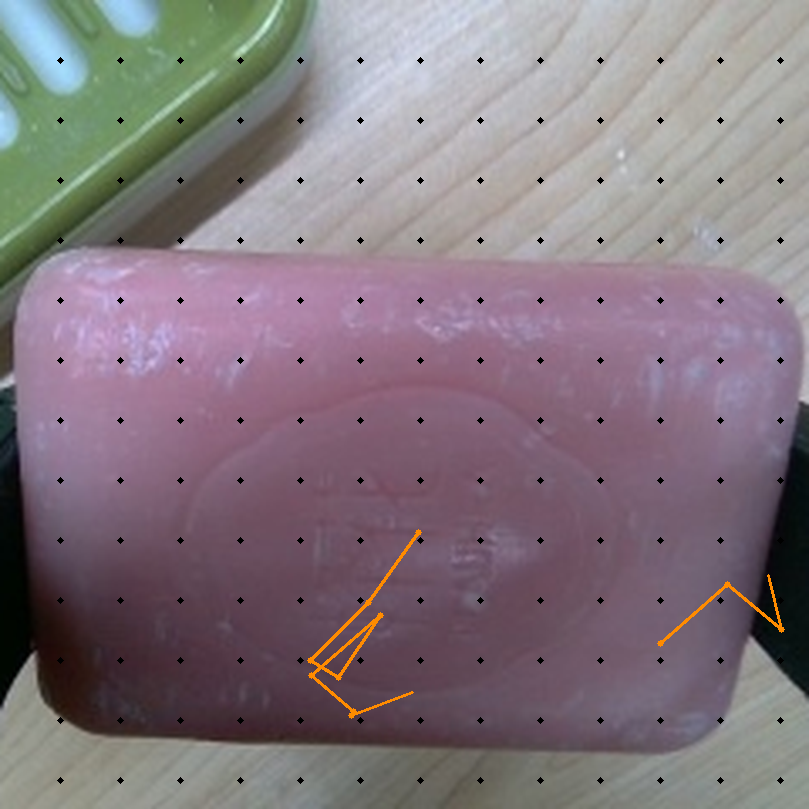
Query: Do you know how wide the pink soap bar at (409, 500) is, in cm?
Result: 5.1 cm
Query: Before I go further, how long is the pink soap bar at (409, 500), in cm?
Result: 7.7 cm
